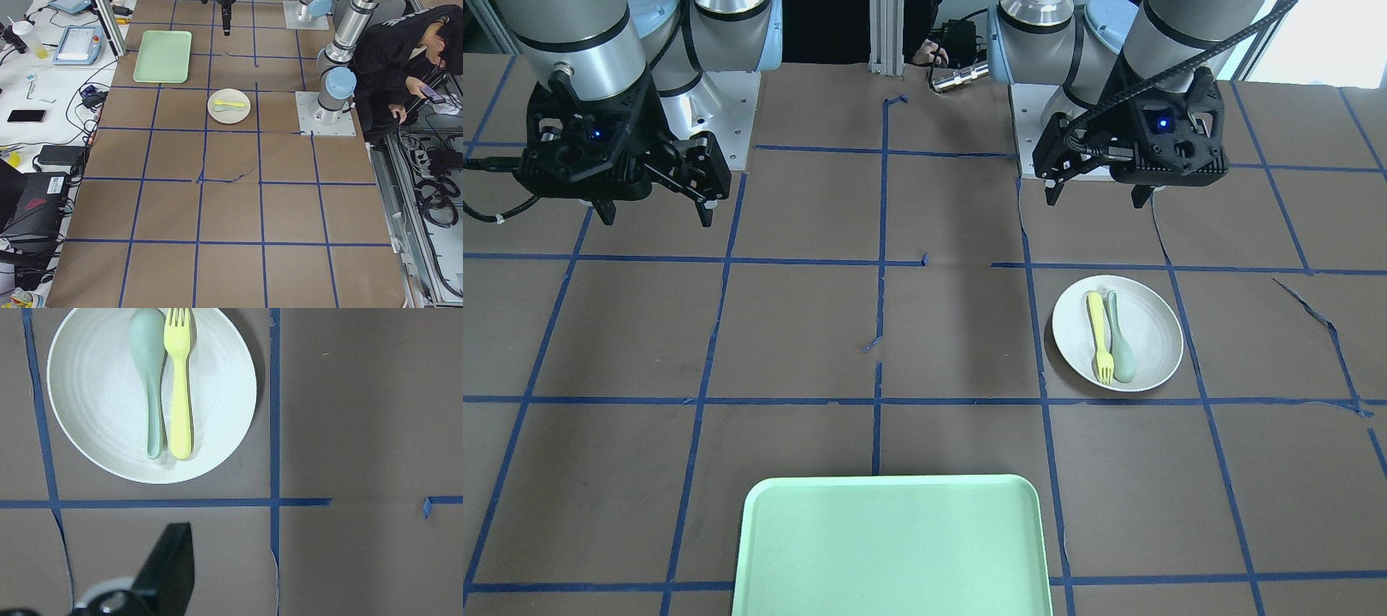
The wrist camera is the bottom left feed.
how far to the pale-yellow fork @ [178, 392] from the fingertips
Measure in m. Return JSON.
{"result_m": 0.334}

